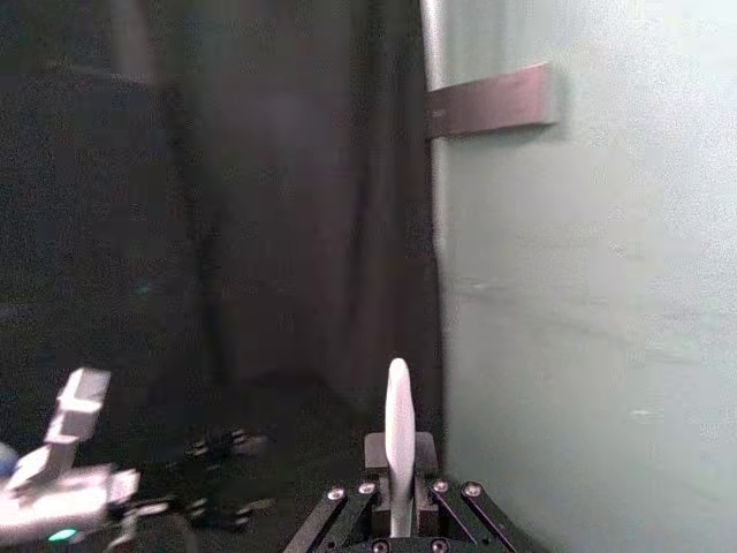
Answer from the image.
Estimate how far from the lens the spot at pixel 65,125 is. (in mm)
roughly 685 millimeters
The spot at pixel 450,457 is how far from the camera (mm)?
roughly 1052 millimeters
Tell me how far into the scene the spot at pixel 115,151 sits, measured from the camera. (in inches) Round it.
roughly 28 inches
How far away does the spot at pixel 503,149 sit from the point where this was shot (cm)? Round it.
roughly 79 centimeters
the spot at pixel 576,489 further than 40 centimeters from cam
yes
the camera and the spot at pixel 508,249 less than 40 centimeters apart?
no
